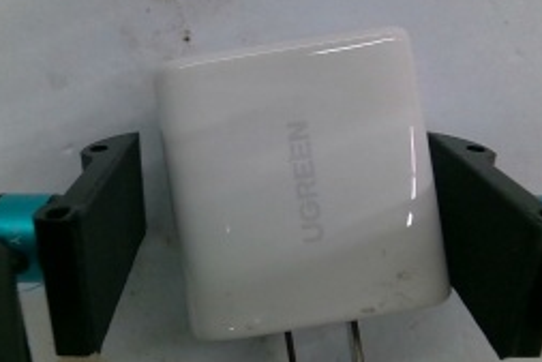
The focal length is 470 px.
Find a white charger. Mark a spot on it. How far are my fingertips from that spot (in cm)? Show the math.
Where the fingertips would meet: at (279, 191), depth ≈ 11.4 cm
White charger: at (294, 129), depth ≈ 8.2 cm
Forward = object depth − fingertip depth = 8.2 − 11.4 = -3.2 cm
Right of the fingertips ≈ 0.0 cm
Down from the fingertips ≈ -1.3 cm
Total distance = √(forward² + right² + down²) = √((-3.2)² + 0.0² + (-1.3)²) = 3.5 cm
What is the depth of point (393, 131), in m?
0.082
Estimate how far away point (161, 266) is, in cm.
10.6
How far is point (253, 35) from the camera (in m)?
0.106
